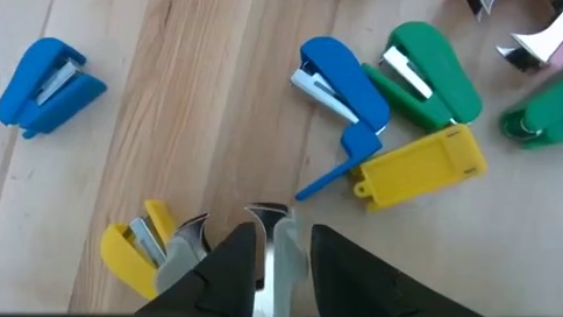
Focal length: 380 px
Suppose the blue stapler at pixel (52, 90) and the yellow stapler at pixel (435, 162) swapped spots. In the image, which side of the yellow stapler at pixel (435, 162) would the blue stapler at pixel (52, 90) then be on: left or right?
Right
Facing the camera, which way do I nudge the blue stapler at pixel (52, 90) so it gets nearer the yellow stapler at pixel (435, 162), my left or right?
Left
